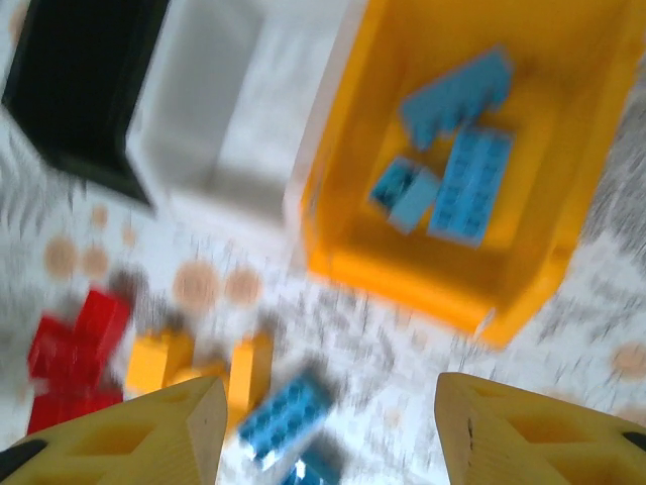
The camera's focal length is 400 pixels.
Prompt: Is the blue brick @ (288, 414) narrow enough for the jaws at an opening of 0.7 inches? (Y/N)
Response: N

Prompt: What horizontal direction, left or right, takes the blue brick @ (288, 414) to the blue lego @ (480, 151) in this picture?
Response: right

Prompt: Taking the orange-yellow container @ (575, 51) as the fixed target, in which direction, right or left, must the blue brick @ (288, 414) travel within the frame?
Response: right

